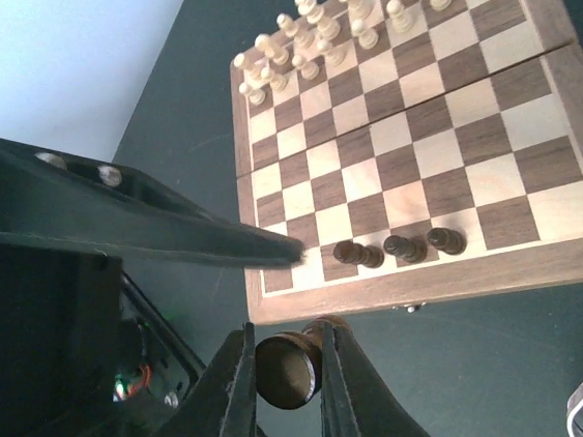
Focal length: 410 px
| more remote of the point at [101, 234] and the board at pixel [488, 272] | the board at pixel [488, 272] |
| more remote of the point at [121, 370] and the point at [183, 4] | the point at [183, 4] |
| more remote of the point at [231, 48] and the point at [471, 389] | the point at [231, 48] |
| more remote of the point at [86, 70] and the point at [548, 186] | the point at [86, 70] |
| Distance (the point at [548, 186], the board at pixel [488, 272]) | 0.064 m |
